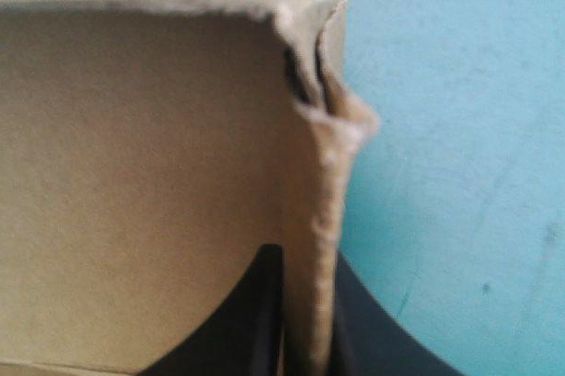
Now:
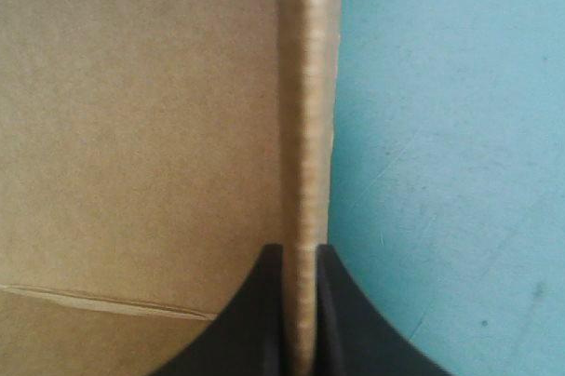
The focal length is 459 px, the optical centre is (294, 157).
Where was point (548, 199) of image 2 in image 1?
[553, 111]
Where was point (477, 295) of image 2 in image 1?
[472, 253]
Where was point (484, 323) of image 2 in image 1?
[486, 287]
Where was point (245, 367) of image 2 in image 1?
on the gripper
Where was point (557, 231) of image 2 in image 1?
out of view
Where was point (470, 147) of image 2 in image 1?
[443, 54]
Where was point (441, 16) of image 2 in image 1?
out of view
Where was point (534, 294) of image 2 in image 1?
[546, 239]
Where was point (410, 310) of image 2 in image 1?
[389, 286]
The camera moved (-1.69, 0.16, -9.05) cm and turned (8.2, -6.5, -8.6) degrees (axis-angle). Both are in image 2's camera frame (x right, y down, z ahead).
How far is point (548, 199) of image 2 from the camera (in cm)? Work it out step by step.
In image 1: (553, 111)
Lens distortion: small
Without the rotation = (553, 111) rotated by (-8.2, 6.5, 8.6) degrees = (627, 222)
Disparity in x = 627 - 548 = 79 px
Pixels from centre = 627 - 294 = 333 px
Depth = (focal length · move right - pixels from centre · move ahead) / disparity = (459 · (-1.69) - 333 · (-9.05)) / 79 = (-775.71 - (-3013.65)) / 79 = 2237.94 / 79 = 28.3 cm
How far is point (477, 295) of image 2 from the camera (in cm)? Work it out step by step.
In image 1: (472, 253)
Lens distortion: small
Without the rotation = (472, 253) rotated by (-8.2, 6.5, 8.6) degrees = (521, 364)
Disparity in y = 364 - 295 = 69 px
Pixels from centre = 364 - 157 = 207 px
Depth = (focal length · move down - pixels from centre · move ahead) / disparity = (459 · 0.16 - 207 · (-9.05)) / 69 = (73.44 - (-1873.35)) / 69 = 1946.79 / 69 = 28.2 cm
